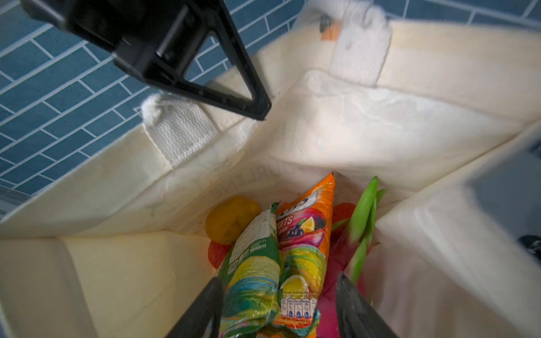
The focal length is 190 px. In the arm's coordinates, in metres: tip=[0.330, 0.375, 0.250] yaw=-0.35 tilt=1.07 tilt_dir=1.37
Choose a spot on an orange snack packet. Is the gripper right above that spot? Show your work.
Orange snack packet: at (307, 234)
Going straight down, the gripper lands at: (295, 295)
Offset right in the image ≈ 0.013 m
Offset up in the image ≈ 0.047 m
Image right, in the arm's axes = (cos(yaw), sin(yaw)) = (cos(-0.35), sin(-0.35)) = (0.939, -0.343)
Image up, in the arm's axes = (-sin(yaw), cos(yaw)) = (0.343, 0.939)
Move = offset right · image right + offset up · image up = 0.013 · (0.939, -0.343) + 0.047 · (0.343, 0.939) = (0.028, 0.040) m
Target = tip + move = (0.330, 0.375) + (0.028, 0.040) = (0.358, 0.415) m
Length of the move = √(0.028² + 0.040²) = 0.049 m
Lined up (within 0.02 m)? 0.049 ≥ 0.02, so no
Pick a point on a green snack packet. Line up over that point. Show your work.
Green snack packet: at (254, 262)
Going straight down, the gripper lands at: (295, 295)
Offset right in the image ≈ -0.033 m
Offset up in the image ≈ 0.023 m
Image right, in the arm's axes = (cos(yaw), sin(yaw)) = (cos(-0.35), sin(-0.35)) = (0.939, -0.343)
Image up, in the arm's axes = (-sin(yaw), cos(yaw)) = (0.343, 0.939)
Move = offset right · image right + offset up · image up = -0.033 · (0.939, -0.343) + 0.023 · (0.343, 0.939) = (-0.023, 0.033) m
Target = tip + move = (0.330, 0.375) + (-0.023, 0.033) = (0.307, 0.408) m
Length of the move = √((-0.023)² + 0.033²) = 0.040 m
Lined up to begin with (within 0.02 m)? 0.040 ≥ 0.02, so no
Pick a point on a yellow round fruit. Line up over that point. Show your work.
Yellow round fruit: at (231, 219)
Going straight down, the gripper lands at: (295, 295)
Offset right in the image ≈ -0.088 m
Offset up in the image ≈ 0.087 m
Image right, in the arm's axes = (cos(yaw), sin(yaw)) = (cos(-0.35), sin(-0.35)) = (0.939, -0.343)
Image up, in the arm's axes = (-sin(yaw), cos(yaw)) = (0.343, 0.939)
Move = offset right · image right + offset up · image up = -0.088 · (0.939, -0.343) + 0.087 · (0.343, 0.939) = (-0.053, 0.112) m
Target = tip + move = (0.330, 0.375) + (-0.053, 0.112) = (0.277, 0.487) m
Length of the move = √((-0.053)² + 0.112²) = 0.124 m
Lined up to begin with (within 0.02 m)? 0.124 ≥ 0.02, so no
